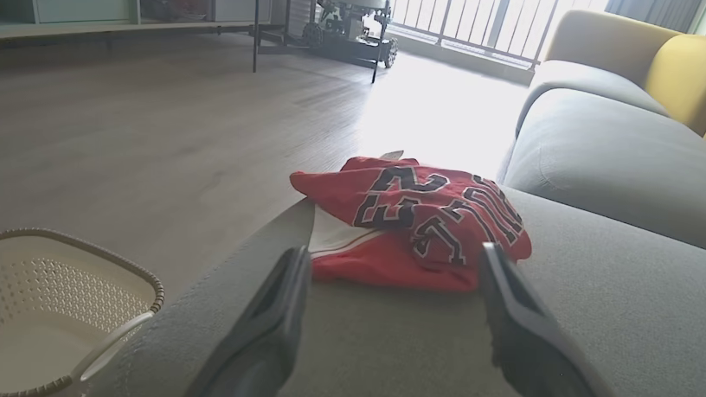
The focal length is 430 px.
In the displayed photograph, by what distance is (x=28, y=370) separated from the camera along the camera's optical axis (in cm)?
62.9

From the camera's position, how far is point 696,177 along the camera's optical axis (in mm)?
779

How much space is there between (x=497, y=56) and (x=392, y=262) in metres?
3.156

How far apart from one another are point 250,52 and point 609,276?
7.619 ft

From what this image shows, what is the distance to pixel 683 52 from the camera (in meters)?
1.684

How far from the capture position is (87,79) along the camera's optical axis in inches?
65.15

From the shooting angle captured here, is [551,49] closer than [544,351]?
No

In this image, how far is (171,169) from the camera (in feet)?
3.898

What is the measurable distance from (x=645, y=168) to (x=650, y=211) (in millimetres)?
169

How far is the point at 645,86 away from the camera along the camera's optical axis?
2.011 metres

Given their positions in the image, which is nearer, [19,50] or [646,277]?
[646,277]

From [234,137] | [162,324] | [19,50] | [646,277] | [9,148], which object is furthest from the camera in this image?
[19,50]

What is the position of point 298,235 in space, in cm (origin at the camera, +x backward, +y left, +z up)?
(-40.0, 5.0, -3.4)

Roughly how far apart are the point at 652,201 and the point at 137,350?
29.22 inches

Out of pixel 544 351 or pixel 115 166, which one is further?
pixel 115 166

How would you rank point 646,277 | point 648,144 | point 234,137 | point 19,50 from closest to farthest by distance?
point 646,277 → point 648,144 → point 234,137 → point 19,50

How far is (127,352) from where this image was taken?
0.969 feet

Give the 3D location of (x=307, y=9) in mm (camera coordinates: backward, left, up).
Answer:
(-2586, 277, 1148)

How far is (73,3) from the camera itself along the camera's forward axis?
1501 mm

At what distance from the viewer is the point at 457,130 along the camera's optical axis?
182.2 centimetres

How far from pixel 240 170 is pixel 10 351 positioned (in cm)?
68.4

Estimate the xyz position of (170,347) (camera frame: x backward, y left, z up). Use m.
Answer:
(-0.289, 0.119, -0.098)

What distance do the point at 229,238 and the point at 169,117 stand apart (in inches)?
27.86
